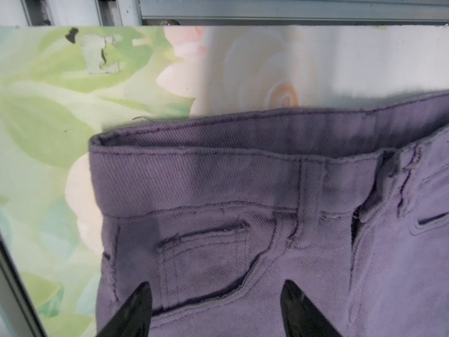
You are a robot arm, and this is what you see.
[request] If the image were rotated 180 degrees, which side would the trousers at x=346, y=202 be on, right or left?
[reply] left
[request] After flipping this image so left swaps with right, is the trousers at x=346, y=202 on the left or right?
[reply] left
